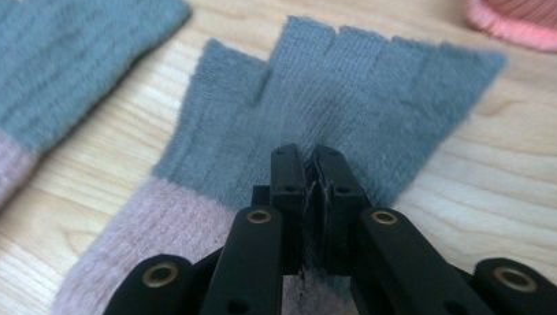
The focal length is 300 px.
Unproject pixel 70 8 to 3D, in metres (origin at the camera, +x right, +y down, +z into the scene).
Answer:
(-0.105, -0.075, 0.147)

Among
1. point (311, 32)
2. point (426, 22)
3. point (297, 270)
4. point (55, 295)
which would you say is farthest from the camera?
point (426, 22)

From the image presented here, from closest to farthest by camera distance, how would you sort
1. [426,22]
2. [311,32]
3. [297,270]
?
[297,270], [311,32], [426,22]

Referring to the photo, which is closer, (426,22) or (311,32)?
(311,32)

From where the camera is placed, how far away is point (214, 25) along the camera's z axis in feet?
0.51

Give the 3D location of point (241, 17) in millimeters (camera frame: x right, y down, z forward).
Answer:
(-19, -74, 156)

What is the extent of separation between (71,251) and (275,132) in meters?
0.09

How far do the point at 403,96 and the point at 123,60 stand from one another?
12.2 centimetres

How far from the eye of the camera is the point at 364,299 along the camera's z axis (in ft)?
0.22

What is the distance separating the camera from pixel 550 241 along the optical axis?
11.1 centimetres

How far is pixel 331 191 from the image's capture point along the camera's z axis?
7.9cm

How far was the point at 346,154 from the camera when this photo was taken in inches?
4.07

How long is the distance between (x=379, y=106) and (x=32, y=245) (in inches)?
5.73

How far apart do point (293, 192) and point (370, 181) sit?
0.04 meters

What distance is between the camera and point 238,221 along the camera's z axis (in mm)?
70

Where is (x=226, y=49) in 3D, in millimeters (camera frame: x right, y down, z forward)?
(-23, -48, 133)

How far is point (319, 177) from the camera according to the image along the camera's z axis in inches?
3.53

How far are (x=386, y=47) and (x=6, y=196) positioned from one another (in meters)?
0.17

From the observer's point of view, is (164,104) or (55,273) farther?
(164,104)

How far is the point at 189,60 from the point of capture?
14.7 centimetres

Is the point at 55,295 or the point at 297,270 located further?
the point at 55,295

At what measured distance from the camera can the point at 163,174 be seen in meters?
0.11

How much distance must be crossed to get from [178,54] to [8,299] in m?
0.12
